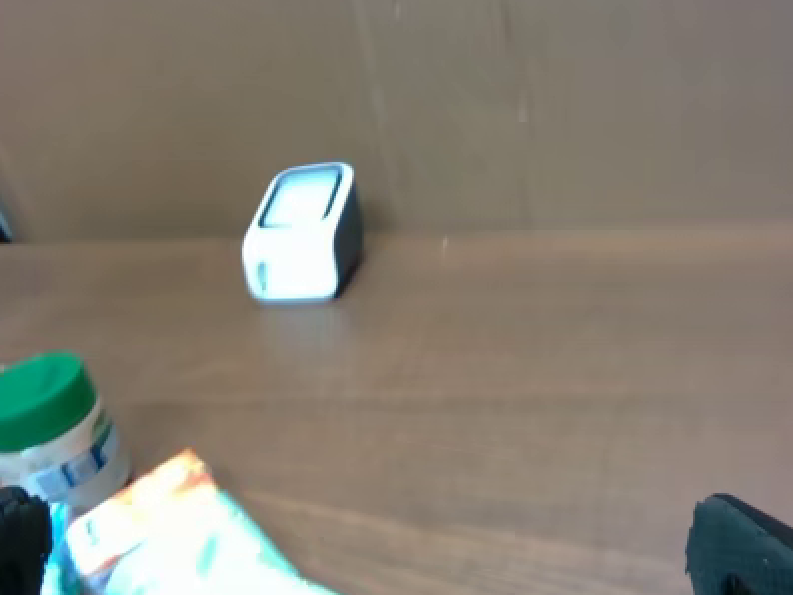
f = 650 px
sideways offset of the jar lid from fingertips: 190 millimeters left
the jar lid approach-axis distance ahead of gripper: 220 millimeters
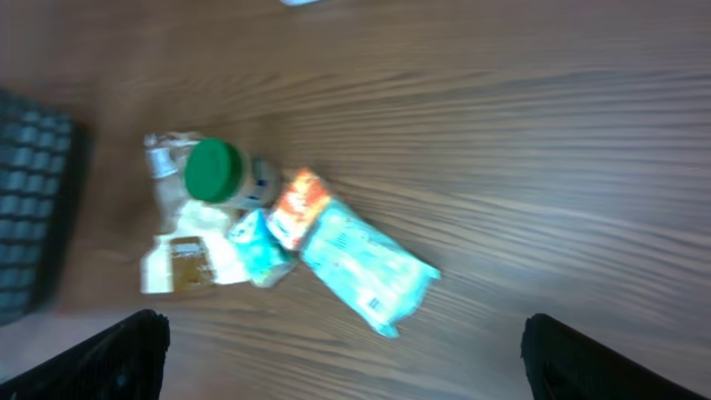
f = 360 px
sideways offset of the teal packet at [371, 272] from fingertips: 16 millimeters right
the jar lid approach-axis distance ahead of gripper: 264 millimeters
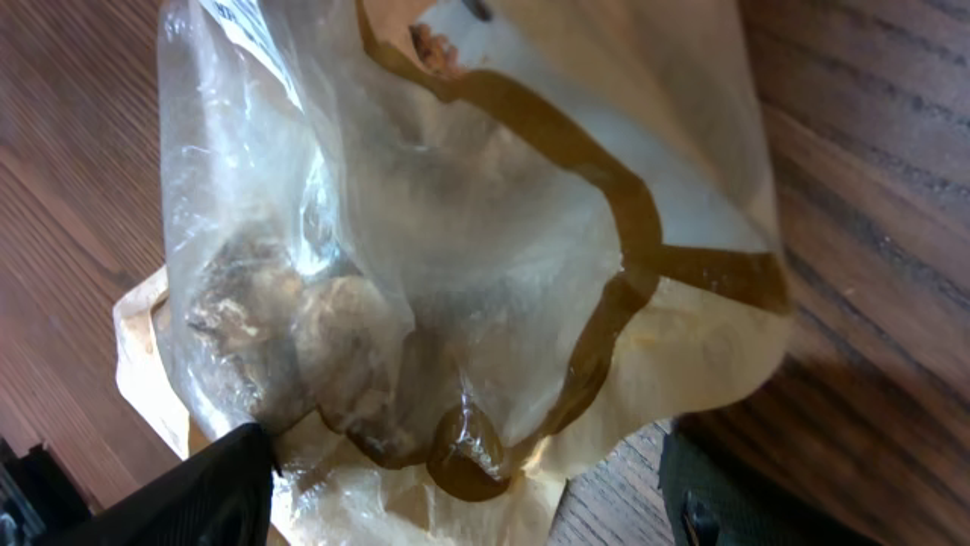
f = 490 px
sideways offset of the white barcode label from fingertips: 47 millimeters left
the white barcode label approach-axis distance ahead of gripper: 38 millimeters
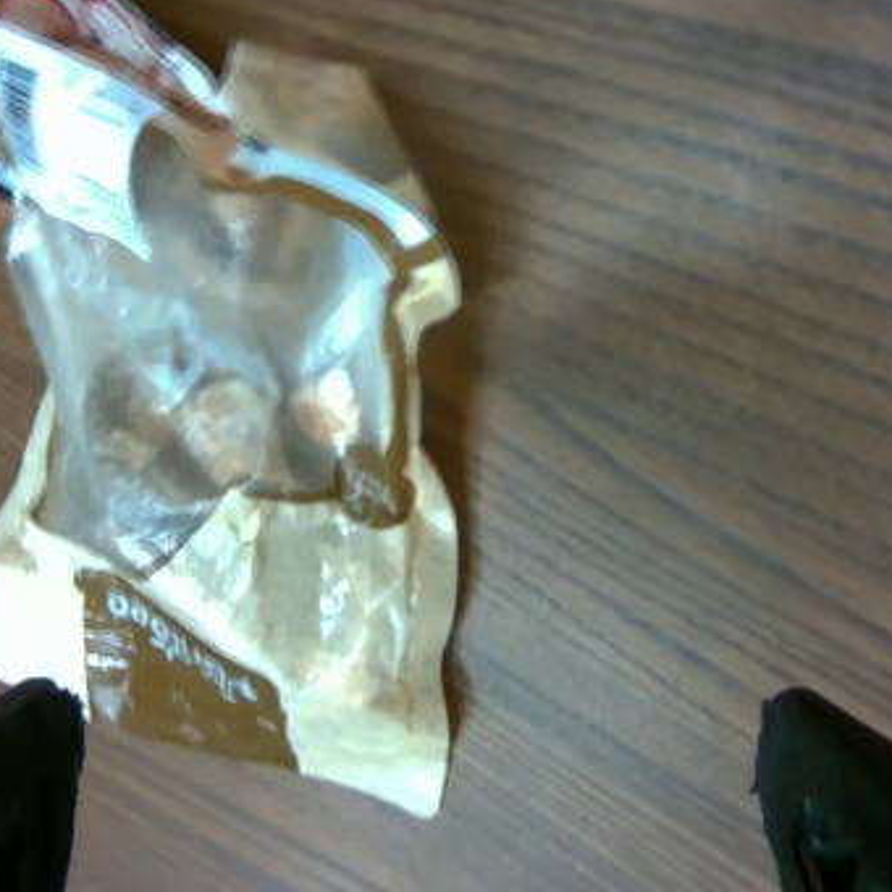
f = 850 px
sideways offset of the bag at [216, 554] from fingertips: 55 millimeters left
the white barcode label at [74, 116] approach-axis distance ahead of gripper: 111 millimeters
